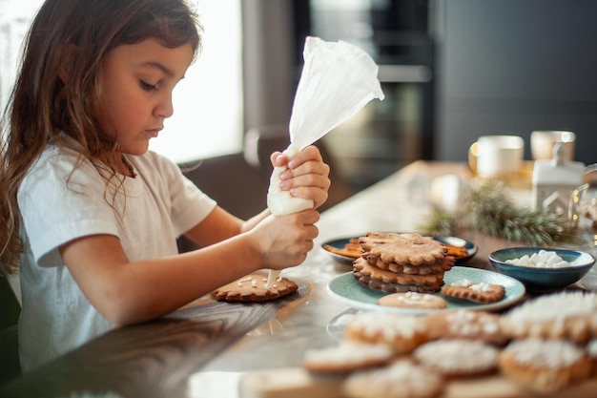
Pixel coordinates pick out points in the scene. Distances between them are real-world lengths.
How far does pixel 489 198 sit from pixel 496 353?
96 centimetres

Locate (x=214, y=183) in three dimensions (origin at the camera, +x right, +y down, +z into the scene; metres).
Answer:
(-0.28, -0.05, 2.28)

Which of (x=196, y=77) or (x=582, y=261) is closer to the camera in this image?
(x=582, y=261)

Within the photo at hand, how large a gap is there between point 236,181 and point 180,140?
150 cm

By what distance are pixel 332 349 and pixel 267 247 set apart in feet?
1.25

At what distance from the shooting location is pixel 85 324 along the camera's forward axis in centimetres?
116

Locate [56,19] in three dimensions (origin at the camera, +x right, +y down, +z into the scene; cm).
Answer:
(-41, -30, 115)

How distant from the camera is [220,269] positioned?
1003mm

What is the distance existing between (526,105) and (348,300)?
146 inches

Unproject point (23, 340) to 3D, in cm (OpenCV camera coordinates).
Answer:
(-50, 25, 121)

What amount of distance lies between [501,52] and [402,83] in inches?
25.2

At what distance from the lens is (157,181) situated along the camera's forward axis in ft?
4.67

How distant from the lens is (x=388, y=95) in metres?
4.49

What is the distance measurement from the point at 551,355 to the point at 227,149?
387cm

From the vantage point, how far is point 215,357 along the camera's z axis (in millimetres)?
783

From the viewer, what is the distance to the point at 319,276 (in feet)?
3.87

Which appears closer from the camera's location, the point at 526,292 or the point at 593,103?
the point at 526,292

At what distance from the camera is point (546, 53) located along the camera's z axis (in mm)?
4184

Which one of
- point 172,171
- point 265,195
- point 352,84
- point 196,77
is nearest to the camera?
point 352,84

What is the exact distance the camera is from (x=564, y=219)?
1.44 m

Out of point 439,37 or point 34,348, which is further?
point 439,37

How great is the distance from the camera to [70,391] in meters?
0.71

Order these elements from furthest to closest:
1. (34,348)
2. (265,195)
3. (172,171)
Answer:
1. (265,195)
2. (172,171)
3. (34,348)
